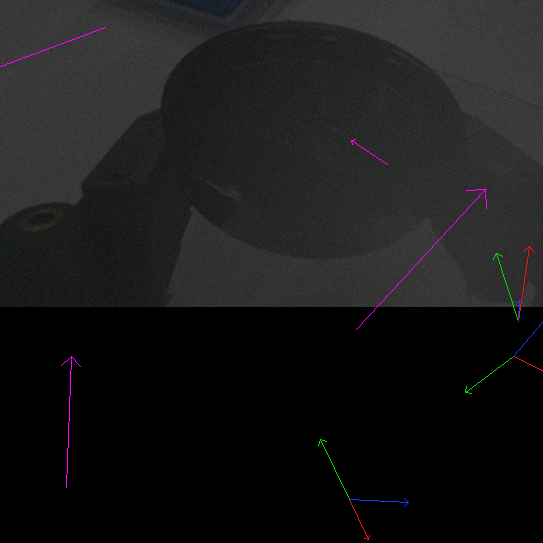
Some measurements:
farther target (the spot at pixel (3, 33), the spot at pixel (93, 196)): the spot at pixel (3, 33)
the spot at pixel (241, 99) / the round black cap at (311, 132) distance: 1.7 cm
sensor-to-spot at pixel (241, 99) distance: 9.3 cm
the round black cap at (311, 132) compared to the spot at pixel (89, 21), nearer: the round black cap at (311, 132)
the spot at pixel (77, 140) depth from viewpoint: 17.8 cm
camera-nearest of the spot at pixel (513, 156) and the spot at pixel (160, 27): the spot at pixel (513, 156)
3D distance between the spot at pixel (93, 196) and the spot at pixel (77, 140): 12.2 cm
